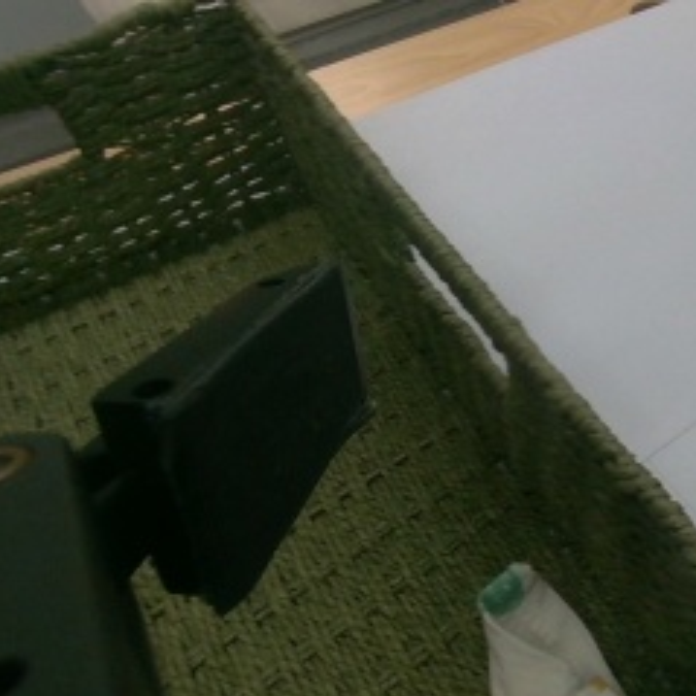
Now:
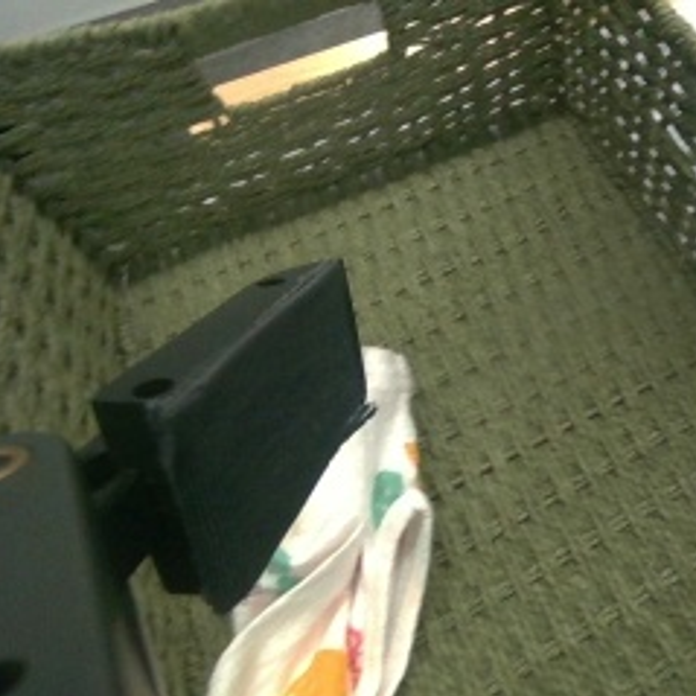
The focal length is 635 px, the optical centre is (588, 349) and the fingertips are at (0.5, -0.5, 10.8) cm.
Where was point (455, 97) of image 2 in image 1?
[178, 195]
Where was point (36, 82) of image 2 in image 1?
out of view
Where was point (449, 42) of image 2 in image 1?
[157, 142]
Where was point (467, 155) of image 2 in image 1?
[202, 252]
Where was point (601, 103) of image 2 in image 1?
[326, 195]
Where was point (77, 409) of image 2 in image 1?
out of view
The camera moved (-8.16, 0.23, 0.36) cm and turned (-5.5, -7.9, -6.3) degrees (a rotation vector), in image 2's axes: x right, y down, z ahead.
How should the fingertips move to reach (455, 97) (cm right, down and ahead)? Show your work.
Match in image 1: (178, 195)
Lens distortion: small
With the camera's turn undone = (178, 195) rotated by (5.5, 7.9, 6.3) degrees = (304, 105)
Parallax in x = 304 − 455 = -151 px
Pixels from centre = 304 − 588 = -284 px
Depth = (focal length × move right − pixels from centre × move ahead) ÷ parallax = (635 × (-8.16) − (-284) × 0.36) ÷ (-151) = (-5181.6 − (-102.24)) ÷ (-151) = -5079.36 ÷ (-151) = 33.6 cm
Right of the camera = (x − centre x) × depth ÷ focal length = (455 − 588) × 33.6 ÷ 635 = -7.0 cm
Down from the camera = (y − centre y) × depth ÷ focal length = (97 − 349) × 33.6 ÷ 635 = -13.3 cm
Offset = (right, down, depth) − fingertips = (-7.0, -13.3, 33.6) − (0.5, -0.5, 10.8) = (-7.5, -12.8, 22.8) cm
Between the fingers? no
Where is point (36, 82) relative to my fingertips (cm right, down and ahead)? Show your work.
Match in image 1: out of view, so can't triangulate
Estimated depth ≈ 23.8 cm
Right of the camera ≈ -20.9 cm
Down from the camera ≈ -10.1 cm
Offset = (right, down, depth) − fingertips = (-20.9, -10.1, 23.8) − (0.5, -0.5, 10.8) = (-21.4, -9.6, 13.0) cm
Between the fingers? no
